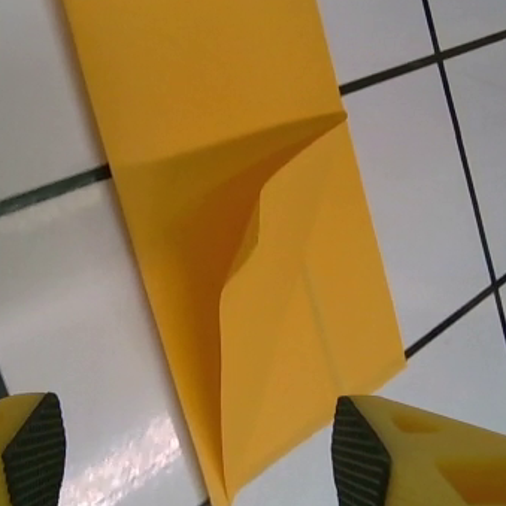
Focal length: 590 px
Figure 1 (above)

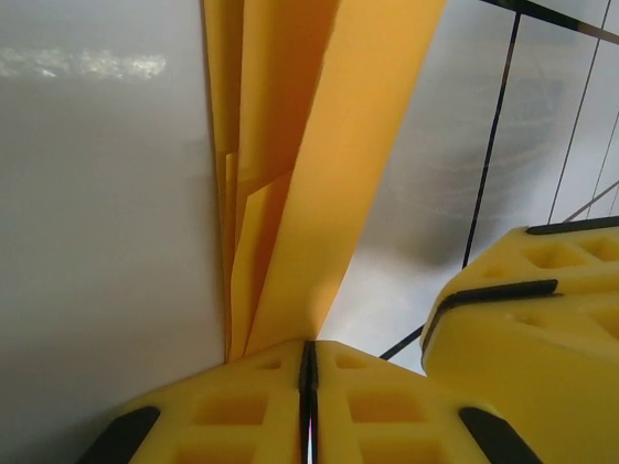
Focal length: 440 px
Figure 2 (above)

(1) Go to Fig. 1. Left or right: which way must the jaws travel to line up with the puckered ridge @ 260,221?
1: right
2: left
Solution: 1
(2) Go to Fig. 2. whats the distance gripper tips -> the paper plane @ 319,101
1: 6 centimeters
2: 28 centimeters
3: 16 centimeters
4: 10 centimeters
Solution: 1
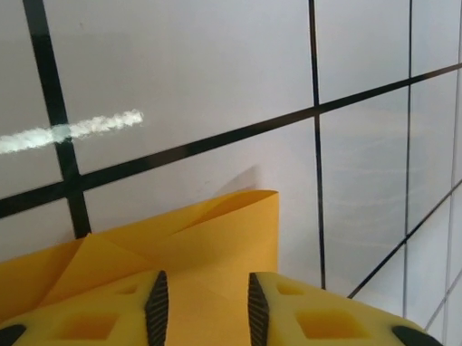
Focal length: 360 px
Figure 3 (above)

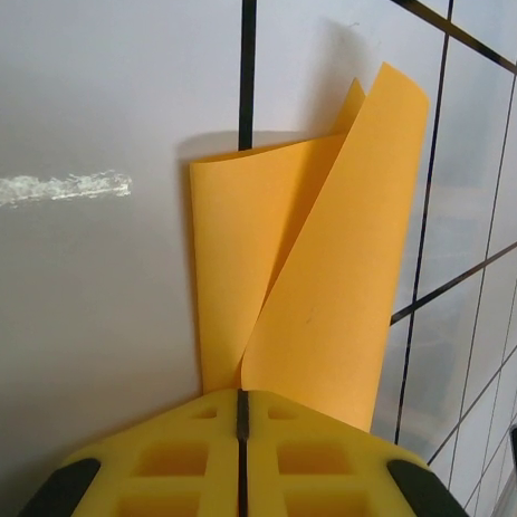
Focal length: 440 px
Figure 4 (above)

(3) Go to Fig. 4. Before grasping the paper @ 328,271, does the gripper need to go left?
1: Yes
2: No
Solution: 2
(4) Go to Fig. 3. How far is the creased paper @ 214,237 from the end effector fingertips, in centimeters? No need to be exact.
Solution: 2 centimeters.
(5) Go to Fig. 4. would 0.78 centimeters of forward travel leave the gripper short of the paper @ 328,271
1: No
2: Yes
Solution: 2
